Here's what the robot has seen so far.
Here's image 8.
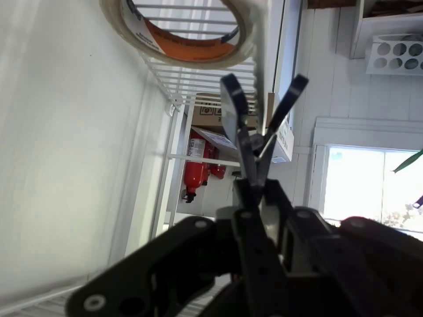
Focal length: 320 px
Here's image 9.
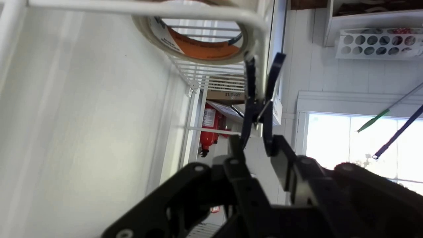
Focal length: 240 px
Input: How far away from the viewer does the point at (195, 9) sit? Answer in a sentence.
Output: The camera is separated from the point at (195, 9) by 84 millimeters.
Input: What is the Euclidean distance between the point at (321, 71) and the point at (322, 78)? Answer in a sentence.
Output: The distance of the point at (321, 71) from the point at (322, 78) is about 44 millimeters.
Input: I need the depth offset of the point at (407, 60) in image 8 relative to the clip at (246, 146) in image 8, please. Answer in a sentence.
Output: The range offset of the point at (407, 60) in image 8 beyond the clip at (246, 146) in image 8 is 1234 millimeters.
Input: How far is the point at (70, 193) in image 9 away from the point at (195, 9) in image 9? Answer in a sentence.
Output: The actual distance between the point at (70, 193) in image 9 and the point at (195, 9) in image 9 is close to 163 millimeters.
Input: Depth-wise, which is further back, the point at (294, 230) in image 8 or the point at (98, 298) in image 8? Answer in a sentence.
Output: In terms of distance to the camera, between the point at (294, 230) in image 8 and the point at (98, 298) in image 8 the larger belongs to the point at (294, 230) in image 8.
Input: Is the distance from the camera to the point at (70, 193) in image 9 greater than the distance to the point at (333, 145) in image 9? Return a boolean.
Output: false
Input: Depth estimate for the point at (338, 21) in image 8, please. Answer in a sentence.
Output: The distance from the camera to the point at (338, 21) in image 8 is 1681 millimeters.
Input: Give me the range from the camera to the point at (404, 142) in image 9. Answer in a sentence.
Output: Seen from the camera, the point at (404, 142) in image 9 lies at a depth of 1397 millimeters.
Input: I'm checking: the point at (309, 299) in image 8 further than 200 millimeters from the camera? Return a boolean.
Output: false
